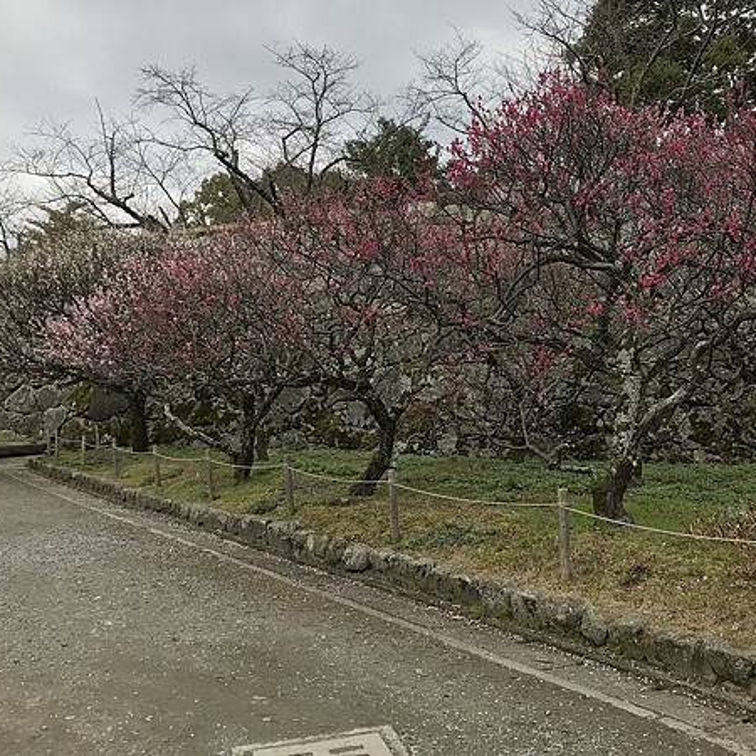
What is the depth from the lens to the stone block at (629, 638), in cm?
595.7
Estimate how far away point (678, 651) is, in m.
5.617
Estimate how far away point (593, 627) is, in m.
6.189
